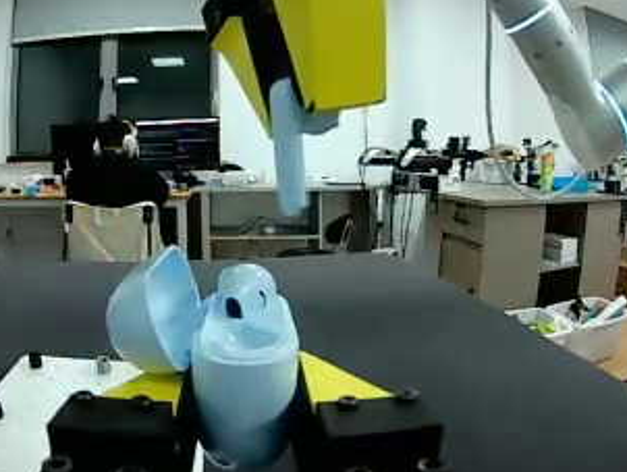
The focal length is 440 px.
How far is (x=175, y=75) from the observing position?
9.160 feet

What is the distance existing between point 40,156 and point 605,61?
4.988 metres

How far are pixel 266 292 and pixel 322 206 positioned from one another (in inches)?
99.61

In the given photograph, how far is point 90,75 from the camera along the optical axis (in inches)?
105.55

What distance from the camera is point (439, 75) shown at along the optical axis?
111.16 inches

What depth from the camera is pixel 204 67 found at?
281.2cm

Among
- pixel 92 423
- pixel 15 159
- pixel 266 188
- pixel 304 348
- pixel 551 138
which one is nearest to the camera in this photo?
pixel 92 423

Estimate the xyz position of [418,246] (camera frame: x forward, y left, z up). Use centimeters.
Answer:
(229.6, -56.2, -6.1)

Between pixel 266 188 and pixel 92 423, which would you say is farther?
pixel 266 188

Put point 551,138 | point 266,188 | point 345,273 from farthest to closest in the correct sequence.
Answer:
point 551,138
point 266,188
point 345,273

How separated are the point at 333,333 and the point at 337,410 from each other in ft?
1.111

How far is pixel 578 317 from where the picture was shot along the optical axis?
5.267 feet

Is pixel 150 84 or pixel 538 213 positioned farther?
pixel 150 84

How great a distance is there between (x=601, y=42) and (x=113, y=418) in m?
4.673

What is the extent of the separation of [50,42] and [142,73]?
792 mm

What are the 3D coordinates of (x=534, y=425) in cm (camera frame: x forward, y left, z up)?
(25.2, -15.5, -13.0)

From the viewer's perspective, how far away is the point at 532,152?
7.451 feet

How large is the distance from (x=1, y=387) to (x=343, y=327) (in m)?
0.319

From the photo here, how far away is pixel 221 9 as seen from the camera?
109mm

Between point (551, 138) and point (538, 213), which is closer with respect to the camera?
point (538, 213)

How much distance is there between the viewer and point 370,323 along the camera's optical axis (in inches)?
17.60

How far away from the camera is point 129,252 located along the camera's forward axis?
1689 millimetres

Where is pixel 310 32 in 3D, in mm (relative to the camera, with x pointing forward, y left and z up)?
(80, 0, 40)
